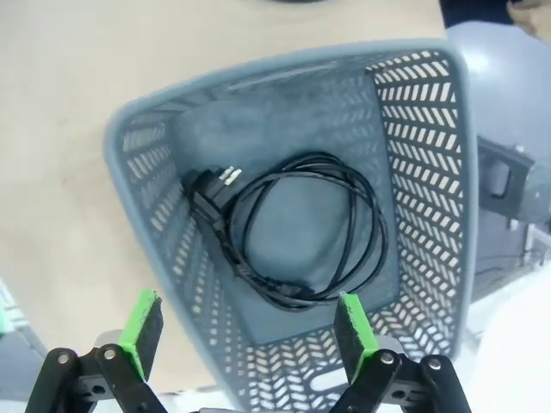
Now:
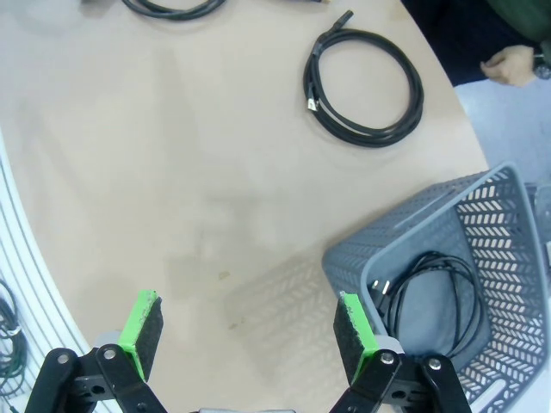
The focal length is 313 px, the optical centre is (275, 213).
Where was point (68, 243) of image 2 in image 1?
out of view
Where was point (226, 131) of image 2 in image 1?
out of view
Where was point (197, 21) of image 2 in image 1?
out of view
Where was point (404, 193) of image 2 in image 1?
hidden
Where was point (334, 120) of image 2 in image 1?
out of view
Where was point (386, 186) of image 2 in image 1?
[278, 49]
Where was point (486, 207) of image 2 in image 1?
[415, 115]
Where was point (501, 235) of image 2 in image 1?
[428, 163]
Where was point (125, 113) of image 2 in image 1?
out of view
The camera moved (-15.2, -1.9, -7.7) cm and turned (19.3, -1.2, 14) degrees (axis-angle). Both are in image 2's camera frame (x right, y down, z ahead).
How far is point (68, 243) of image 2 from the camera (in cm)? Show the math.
Same point in image 1: out of view, so can't triangulate
Depth ≈ 29.9 cm
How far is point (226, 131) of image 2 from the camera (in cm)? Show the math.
Same point in image 1: out of view, so can't triangulate
Depth ≈ 33.2 cm
